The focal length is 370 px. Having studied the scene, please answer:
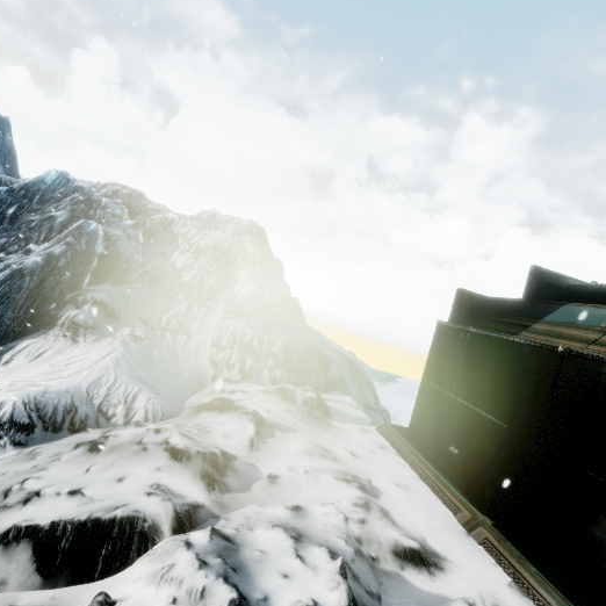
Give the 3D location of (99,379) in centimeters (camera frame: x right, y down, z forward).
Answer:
(-410, 151, 755)

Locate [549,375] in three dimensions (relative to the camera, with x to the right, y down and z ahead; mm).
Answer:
(3735, 1084, 5747)

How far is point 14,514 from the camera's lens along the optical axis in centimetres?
405

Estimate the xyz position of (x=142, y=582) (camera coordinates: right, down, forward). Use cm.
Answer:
(-136, 234, 327)

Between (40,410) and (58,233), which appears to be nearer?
(40,410)

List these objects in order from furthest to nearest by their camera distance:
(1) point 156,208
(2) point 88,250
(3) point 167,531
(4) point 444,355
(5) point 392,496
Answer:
(1) point 156,208 > (2) point 88,250 > (4) point 444,355 > (5) point 392,496 > (3) point 167,531

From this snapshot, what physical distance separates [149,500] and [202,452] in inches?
44.2

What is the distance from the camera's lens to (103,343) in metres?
8.92

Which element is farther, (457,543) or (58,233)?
(58,233)

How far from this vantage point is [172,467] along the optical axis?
493cm

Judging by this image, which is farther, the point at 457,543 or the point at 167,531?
the point at 457,543

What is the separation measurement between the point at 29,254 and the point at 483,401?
11358 mm

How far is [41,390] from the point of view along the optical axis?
6.57 m

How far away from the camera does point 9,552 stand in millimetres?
3640

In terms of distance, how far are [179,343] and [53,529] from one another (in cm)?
673

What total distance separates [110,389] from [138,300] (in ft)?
13.0

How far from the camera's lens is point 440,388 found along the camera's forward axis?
8.35 meters

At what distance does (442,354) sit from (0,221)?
42.1 ft

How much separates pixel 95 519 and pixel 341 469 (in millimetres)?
3733

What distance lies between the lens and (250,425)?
22.0 ft

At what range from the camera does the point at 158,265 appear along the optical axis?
486 inches

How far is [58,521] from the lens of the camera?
3701mm

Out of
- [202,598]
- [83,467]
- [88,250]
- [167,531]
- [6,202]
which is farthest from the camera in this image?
[6,202]
